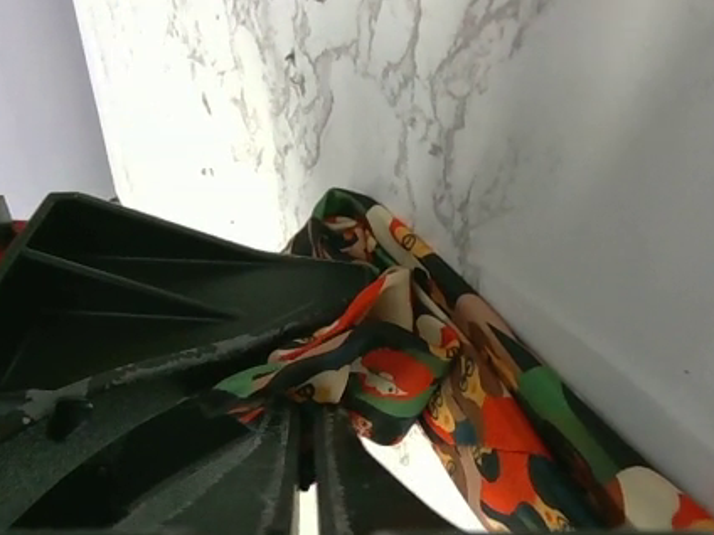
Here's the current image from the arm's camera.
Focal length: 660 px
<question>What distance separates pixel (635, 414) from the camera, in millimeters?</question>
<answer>107</answer>
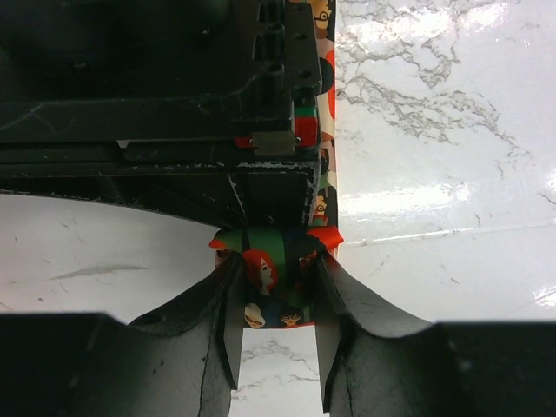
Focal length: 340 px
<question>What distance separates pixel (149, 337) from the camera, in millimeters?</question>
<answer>42</answer>
